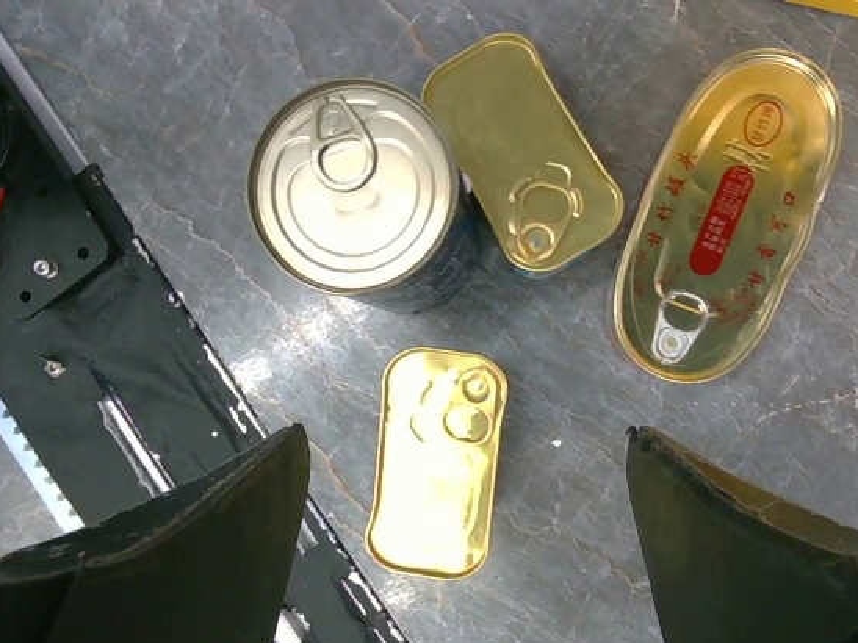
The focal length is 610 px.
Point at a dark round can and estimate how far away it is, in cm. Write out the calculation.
Location: (359, 202)
Edges: (264, 243), (454, 162)
Span in pixels = sqrt((454 - 264)^2 + (243 - 162)^2) = 207 px
Actual span: about 7.2 cm
Depth = focal length * actual span / span in pixels = 610 * 7.2 / 207 = 21.2 cm
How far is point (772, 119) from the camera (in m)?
0.26
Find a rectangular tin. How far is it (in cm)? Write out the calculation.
Location: (443, 398)
Edges: (422, 574), (449, 351)
Span in pixels = sqrt((449 - 422)^2 + (574 - 351)^2) = 225 px
Actual span: about 10.0 cm
Depth = focal length * actual span / span in pixels = 610 * 10.0 / 225 = 27.1 cm
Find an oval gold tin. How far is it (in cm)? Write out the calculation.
Location: (717, 241)
Edges: (660, 376), (794, 53)
Span in pixels = sqrt((794 - 660)^2 + (376 - 53)^2) = 350 px
Actual span: about 14.7 cm
Depth = focal length * actual span / span in pixels = 610 * 14.7 / 350 = 25.6 cm
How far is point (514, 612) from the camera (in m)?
0.32
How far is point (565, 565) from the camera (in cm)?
31.5
